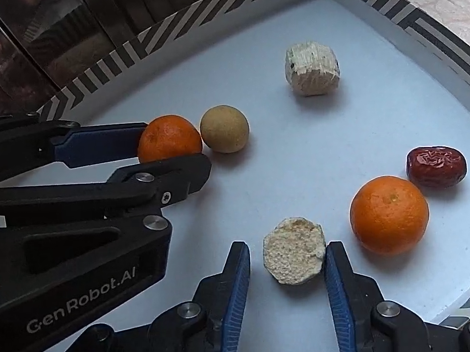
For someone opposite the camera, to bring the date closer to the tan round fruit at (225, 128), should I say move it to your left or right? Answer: right
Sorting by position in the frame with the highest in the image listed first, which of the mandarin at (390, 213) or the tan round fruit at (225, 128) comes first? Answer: the tan round fruit
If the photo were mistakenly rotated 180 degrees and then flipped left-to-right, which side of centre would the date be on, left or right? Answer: right
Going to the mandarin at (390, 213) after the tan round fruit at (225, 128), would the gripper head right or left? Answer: right
